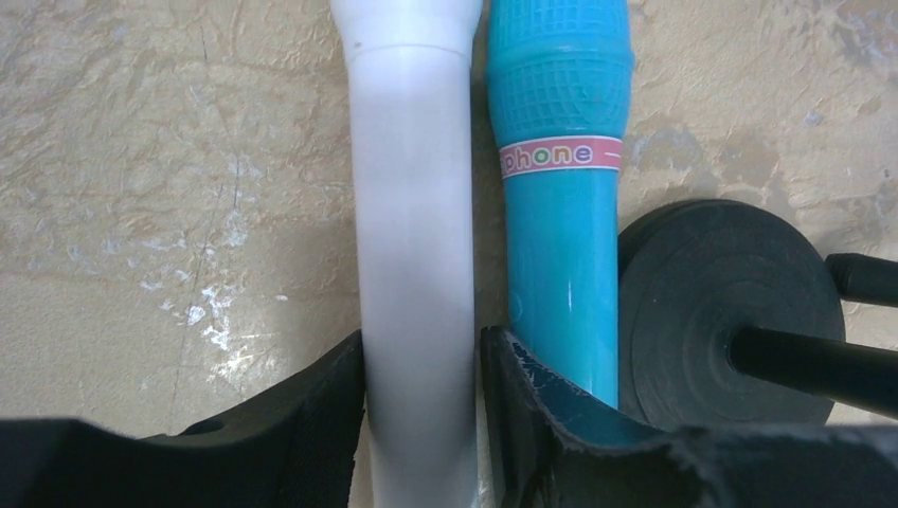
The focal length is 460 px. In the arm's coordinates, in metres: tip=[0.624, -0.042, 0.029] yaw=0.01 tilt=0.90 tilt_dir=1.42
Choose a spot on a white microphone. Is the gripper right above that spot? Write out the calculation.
White microphone: pixel (413, 191)
Where the gripper would land: (432, 335)
Error right in the image: about -0.011 m
Error up in the image: about 0.041 m
Image right, in the arm's axes = (cos(yaw), sin(yaw)) = (cos(0.01), sin(0.01)) = (1.000, 0.010)
Image up, in the arm's axes = (-sin(yaw), cos(yaw)) = (-0.010, 1.000)
Move = error right * image right + error up * image up = -0.011 * (1.000, 0.010) + 0.041 * (-0.010, 1.000) = (-0.011, 0.041) m
Target = tip + move = (0.624, -0.042) + (-0.011, 0.041) = (0.613, -0.001) m
Distance to move = sqrt((-0.011)^2 + 0.041^2) = 0.042 m
Lined up (within 0.02 m)? 0.042 >= 0.02, so no
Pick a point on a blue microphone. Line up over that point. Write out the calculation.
Blue microphone: pixel (561, 243)
Where the gripper would land: (432, 335)
Error right in the image: about 0.031 m
Error up in the image: about 0.028 m
Image right, in the arm's axes = (cos(yaw), sin(yaw)) = (cos(0.01), sin(0.01)) = (1.000, 0.010)
Image up, in the arm's axes = (-sin(yaw), cos(yaw)) = (-0.010, 1.000)
Move = error right * image right + error up * image up = 0.031 * (1.000, 0.010) + 0.028 * (-0.010, 1.000) = (0.031, 0.028) m
Target = tip + move = (0.624, -0.042) + (0.031, 0.028) = (0.655, -0.014) m
Distance to move = sqrt(0.031^2 + 0.028^2) = 0.042 m
Lined up already (within 0.02 m)? 0.042 >= 0.02, so no
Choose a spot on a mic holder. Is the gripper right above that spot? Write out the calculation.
Mic holder: pixel (720, 307)
Where the gripper would land: (432, 335)
Error right in the image: about 0.101 m
Error up in the image: about 0.009 m
Image right, in the arm's axes = (cos(yaw), sin(yaw)) = (cos(0.01), sin(0.01)) = (1.000, 0.010)
Image up, in the arm's axes = (-sin(yaw), cos(yaw)) = (-0.010, 1.000)
Move = error right * image right + error up * image up = 0.101 * (1.000, 0.010) + 0.009 * (-0.010, 1.000) = (0.101, 0.010) m
Target = tip + move = (0.624, -0.042) + (0.101, 0.010) = (0.725, -0.032) m
Distance to move = sqrt(0.101^2 + 0.010^2) = 0.101 m
Lined up (within 0.02 m)? 0.101 >= 0.02, so no
